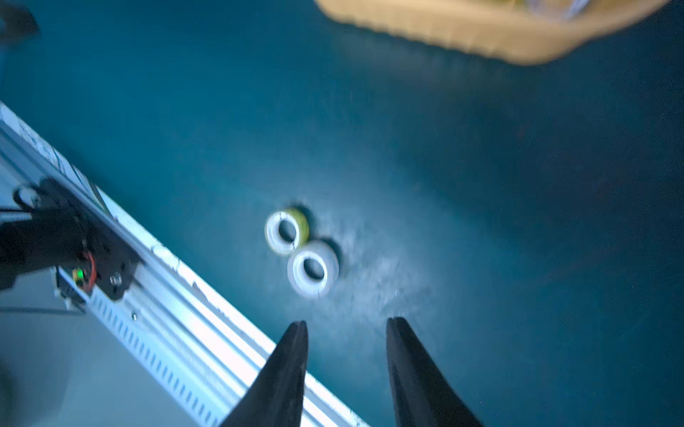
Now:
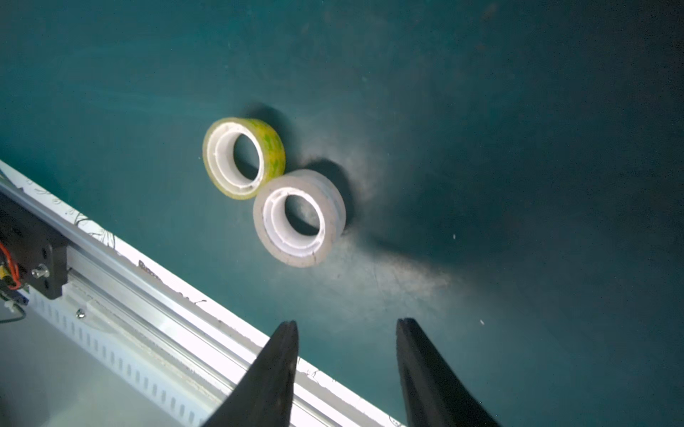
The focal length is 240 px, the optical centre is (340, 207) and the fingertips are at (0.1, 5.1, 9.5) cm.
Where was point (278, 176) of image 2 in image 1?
[304, 245]
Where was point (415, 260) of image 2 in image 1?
[374, 304]
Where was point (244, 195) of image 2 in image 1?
[285, 254]
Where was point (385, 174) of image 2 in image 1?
[363, 252]
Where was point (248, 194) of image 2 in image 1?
[287, 254]
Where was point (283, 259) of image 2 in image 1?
[300, 293]
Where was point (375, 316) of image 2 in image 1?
[348, 336]
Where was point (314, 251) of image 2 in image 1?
[319, 291]
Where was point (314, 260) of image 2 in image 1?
[318, 296]
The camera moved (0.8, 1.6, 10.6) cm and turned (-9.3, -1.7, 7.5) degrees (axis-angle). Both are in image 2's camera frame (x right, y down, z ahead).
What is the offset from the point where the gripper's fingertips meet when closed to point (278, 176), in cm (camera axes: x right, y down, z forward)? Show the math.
In image 1: (304, 245)
Lens distortion: small
With the camera's turn undone = (304, 245) rotated by (9.3, 1.7, -7.5) degrees = (314, 210)
Shift in x = 314 - 278 = 36 px
Pixels from centre = 314 - 340 = -26 px
Depth = (focal length * move right - pixels from centre * move ahead) / shift = (240 * 0.8 - (-26) * 10.6) / 36 = (192 - (-275.6)) / 36 = 467.6 / 36 = 13.0 cm
Right of the camera = (x - centre x) * depth / focal length = (278 - 340) * 13.0 / 240 = -3.4 cm
Down from the camera = (y - centre y) * depth / focal length = (176 - 207) * 13.0 / 240 = -1.7 cm
From the fingertips = (right, down, depth) - fingertips = (-3.4, -1.7, 13.0) - (0.1, 5.1, 9.5) = (-3.5, -6.8, 3.5) cm
Would the fingertips close on that exact spot? no
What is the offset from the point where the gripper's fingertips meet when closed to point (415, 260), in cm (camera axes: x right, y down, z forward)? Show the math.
In image 1: (374, 304)
Lens distortion: small
With the camera's turn undone = (374, 304) rotated by (9.3, 1.7, -7.5) degrees = (389, 256)
Shift in x = 389 - 415 = -26 px
Pixels from centre = 389 - 340 = 49 px
Depth = (focal length * move right - pixels from centre * move ahead) / shift = (240 * 0.8 - 49 * 10.6) / (-26) = (192 - 519.4) / (-26) = -327.4 / (-26) = 12.6 cm
Right of the camera ≈ 3.9 cm
Down from the camera ≈ 2.6 cm
From the fingertips = (right, down, depth) - fingertips = (3.9, 2.6, 12.6) - (0.1, 5.1, 9.5) = (3.8, -2.5, 3.1) cm
Would the fingertips close on that exact spot? no
